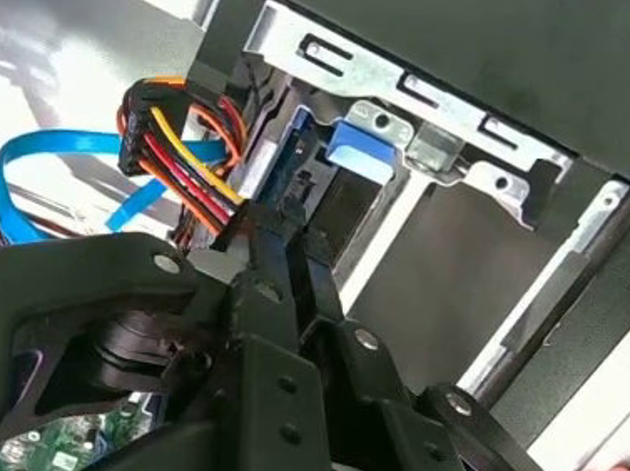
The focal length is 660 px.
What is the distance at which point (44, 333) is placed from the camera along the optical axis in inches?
3.45

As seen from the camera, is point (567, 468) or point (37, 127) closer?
point (37, 127)

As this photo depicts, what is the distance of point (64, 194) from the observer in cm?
33.0

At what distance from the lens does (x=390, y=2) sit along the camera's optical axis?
14.5 cm

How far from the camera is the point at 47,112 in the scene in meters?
0.315

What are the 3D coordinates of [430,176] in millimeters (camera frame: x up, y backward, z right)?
(15, -179, 29)

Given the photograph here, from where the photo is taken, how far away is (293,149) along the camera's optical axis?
181mm

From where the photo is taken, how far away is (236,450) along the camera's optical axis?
0.078m

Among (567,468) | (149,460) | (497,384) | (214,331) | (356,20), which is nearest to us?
(149,460)

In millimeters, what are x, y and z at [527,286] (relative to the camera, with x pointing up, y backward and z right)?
(-14, -186, 57)

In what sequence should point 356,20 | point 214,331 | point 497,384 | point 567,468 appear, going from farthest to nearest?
point 567,468, point 497,384, point 356,20, point 214,331

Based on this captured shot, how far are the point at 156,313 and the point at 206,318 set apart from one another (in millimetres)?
11

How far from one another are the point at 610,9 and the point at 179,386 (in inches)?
4.70

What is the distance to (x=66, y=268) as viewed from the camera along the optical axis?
0.095m

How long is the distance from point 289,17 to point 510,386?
0.113m

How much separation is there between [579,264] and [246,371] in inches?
4.59

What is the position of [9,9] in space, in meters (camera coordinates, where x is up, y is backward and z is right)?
(0.104, -0.295, -0.140)

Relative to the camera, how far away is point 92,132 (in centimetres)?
20.1

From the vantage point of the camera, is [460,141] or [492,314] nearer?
[460,141]

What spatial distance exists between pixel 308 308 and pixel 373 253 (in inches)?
1.99

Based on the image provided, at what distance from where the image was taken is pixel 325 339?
13.2cm

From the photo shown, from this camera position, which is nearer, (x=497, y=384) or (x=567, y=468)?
(x=497, y=384)

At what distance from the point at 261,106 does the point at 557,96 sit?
0.348 ft
